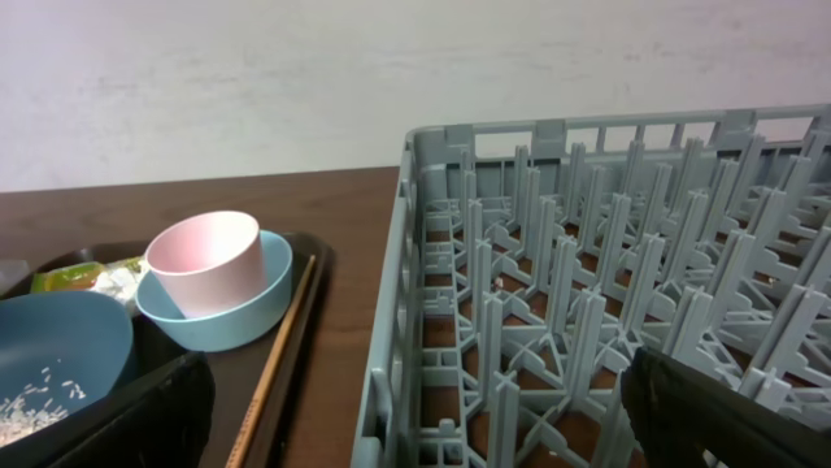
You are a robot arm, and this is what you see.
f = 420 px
which way to slide the glossy pink cup so it lines up with the gripper, left or right in the photo?

right

Would the fingertips overshoot the level of the glossy pink cup were the gripper moved 13 cm forward along its axis? True or false?

false

How should the gripper move sideways to line up with the black tray seen at [235, 364]: to the left or to the right?

left

Does a forward translation of 30 cm leave the gripper's fingertips short of the point level with the black tray seen at [235, 364]? True or false?

false

Horizontal centring check: should the light-blue bowl seen at [217, 332] move left or right, with the camera held still?

right

The light-blue bowl seen at [217, 332] won't move. To reach it, does the glossy pink cup go up or down in the image?

down

in the photo, does the black tray seen at [235, 364] have to go down or up to get to the glossy pink cup?

up

